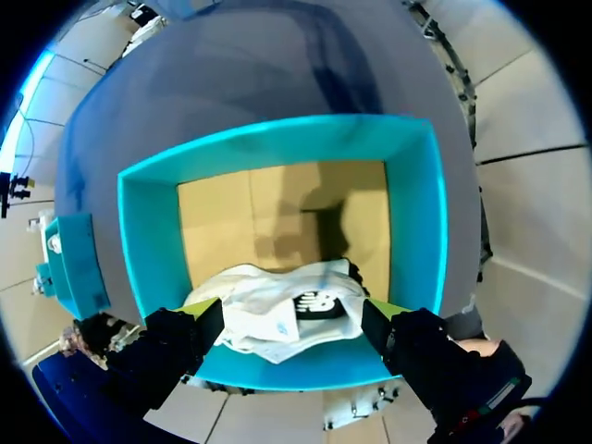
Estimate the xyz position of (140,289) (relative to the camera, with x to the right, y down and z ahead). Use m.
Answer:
(-0.208, 0.084, 0.194)

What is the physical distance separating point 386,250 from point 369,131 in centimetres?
19.2

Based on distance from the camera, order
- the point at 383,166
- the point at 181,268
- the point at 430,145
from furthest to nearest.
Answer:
1. the point at 181,268
2. the point at 383,166
3. the point at 430,145

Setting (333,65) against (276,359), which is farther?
(333,65)

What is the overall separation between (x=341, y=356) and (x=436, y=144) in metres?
0.289

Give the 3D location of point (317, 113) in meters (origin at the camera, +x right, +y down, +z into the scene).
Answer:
(0.039, -0.186, 0.281)

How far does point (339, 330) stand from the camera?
21.7 cm

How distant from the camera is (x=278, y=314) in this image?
202 mm

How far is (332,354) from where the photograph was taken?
0.237 meters

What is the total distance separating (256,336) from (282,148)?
0.226 meters

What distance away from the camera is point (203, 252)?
12.41 inches

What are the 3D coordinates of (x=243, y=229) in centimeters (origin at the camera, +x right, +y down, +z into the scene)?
(-8.0, 0.5, 30.6)

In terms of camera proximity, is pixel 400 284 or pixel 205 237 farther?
pixel 205 237

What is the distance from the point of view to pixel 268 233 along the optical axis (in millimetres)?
303

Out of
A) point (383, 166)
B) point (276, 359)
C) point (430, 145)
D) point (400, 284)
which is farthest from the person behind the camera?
point (383, 166)

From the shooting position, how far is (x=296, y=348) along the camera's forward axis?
21.0cm

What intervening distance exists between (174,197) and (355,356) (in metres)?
0.389

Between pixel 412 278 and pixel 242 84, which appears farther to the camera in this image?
pixel 242 84

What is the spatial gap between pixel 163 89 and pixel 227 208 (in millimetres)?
359

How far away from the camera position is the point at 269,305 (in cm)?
20.4

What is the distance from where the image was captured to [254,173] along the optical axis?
298mm

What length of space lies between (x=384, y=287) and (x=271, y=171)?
0.265 metres

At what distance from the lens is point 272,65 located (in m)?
0.276
